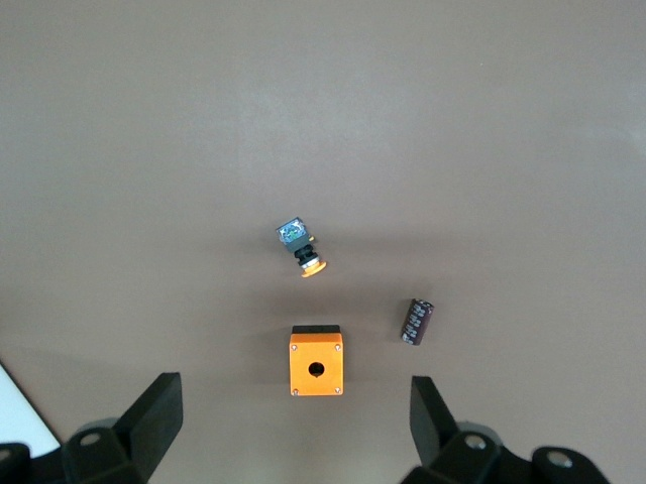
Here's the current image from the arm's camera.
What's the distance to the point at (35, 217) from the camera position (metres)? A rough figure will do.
0.55 metres
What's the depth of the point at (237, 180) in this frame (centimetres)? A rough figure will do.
54 centimetres
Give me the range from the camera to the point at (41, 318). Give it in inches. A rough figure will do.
22 inches
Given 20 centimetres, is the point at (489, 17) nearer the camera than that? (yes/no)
No
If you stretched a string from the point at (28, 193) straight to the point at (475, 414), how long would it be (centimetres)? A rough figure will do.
74 centimetres
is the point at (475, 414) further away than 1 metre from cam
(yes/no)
No
